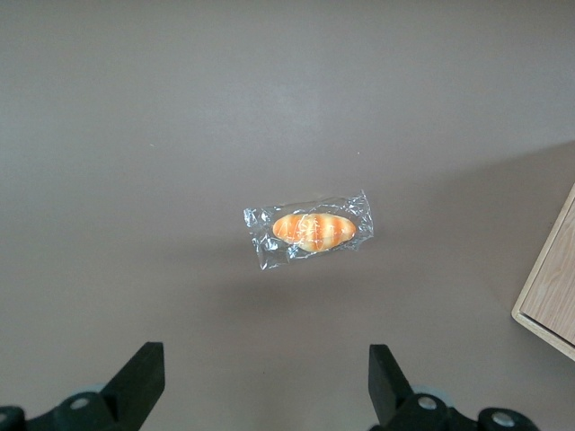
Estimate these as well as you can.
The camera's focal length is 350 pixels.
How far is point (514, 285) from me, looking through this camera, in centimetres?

60 cm.

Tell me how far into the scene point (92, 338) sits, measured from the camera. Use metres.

0.59 m.

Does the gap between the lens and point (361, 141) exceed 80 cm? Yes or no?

No.

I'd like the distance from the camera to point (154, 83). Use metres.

0.53 m.

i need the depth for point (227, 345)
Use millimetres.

600 mm.

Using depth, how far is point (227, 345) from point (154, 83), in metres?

0.44 m.

